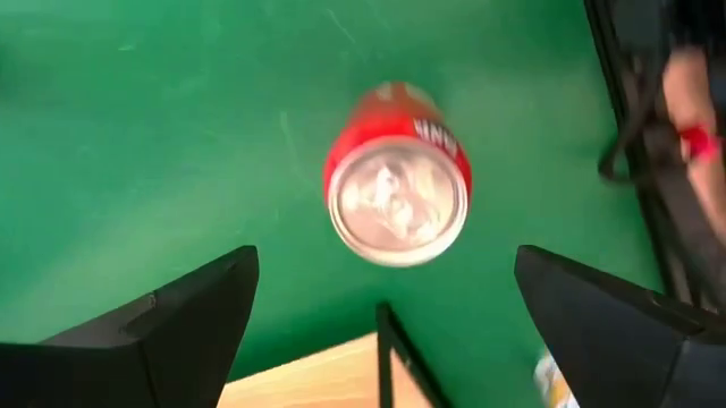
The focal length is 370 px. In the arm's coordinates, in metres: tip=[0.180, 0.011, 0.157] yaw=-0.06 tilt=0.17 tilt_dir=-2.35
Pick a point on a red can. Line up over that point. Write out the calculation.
Red can: pixel (397, 176)
Spot straight below the gripper: (400, 199)
Offset right in the image ≈ -0.002 m
Offset up in the image ≈ 0.009 m
Image right, in the arm's axes = (cos(yaw), sin(yaw)) = (cos(-0.06), sin(-0.06)) = (0.998, -0.060)
Image up, in the arm's axes = (-sin(yaw), cos(yaw)) = (0.060, 0.998)
Move = offset right × image right + offset up × image up = -0.002 × (0.998, -0.060) + 0.009 × (0.060, 0.998) = (-0.001, 0.009) m
Target = tip + move = (0.180, 0.011) + (-0.001, 0.009) = (0.179, 0.020) m
Distance to move = √((-0.001)² + 0.009²) = 0.009 m
Lined up before the move (within 0.02 m)? 0.009 < 0.02, so yes
